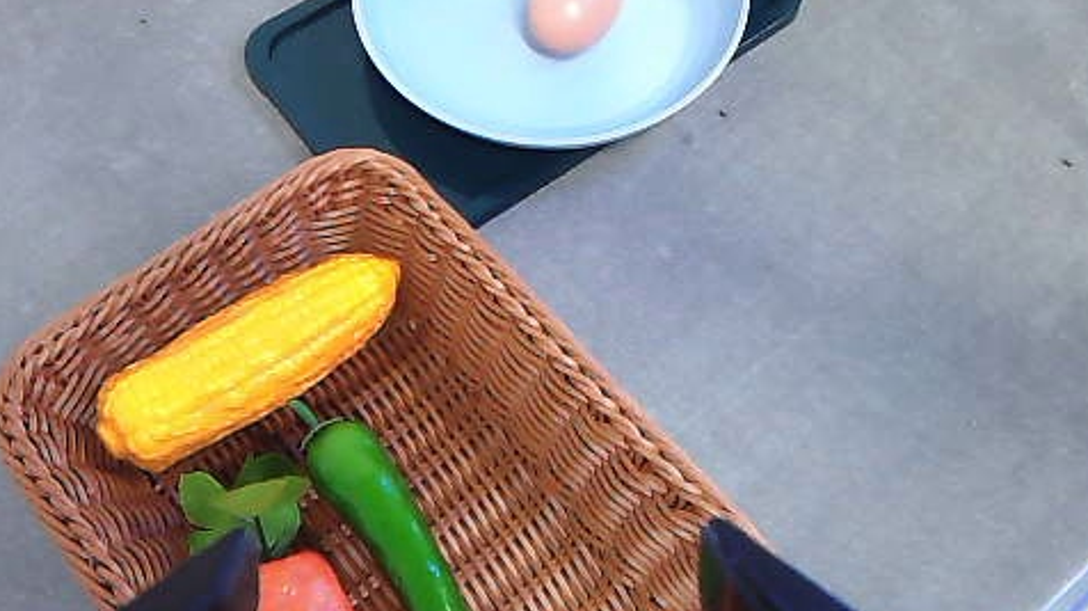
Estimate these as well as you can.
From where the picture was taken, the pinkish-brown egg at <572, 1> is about 53.2 cm away.
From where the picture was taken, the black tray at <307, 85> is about 54.5 cm away.
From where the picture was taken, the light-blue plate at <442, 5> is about 56.7 cm away.
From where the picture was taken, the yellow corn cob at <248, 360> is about 41.5 cm away.
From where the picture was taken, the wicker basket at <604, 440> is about 40.4 cm away.
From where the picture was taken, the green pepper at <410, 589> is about 39.2 cm away.
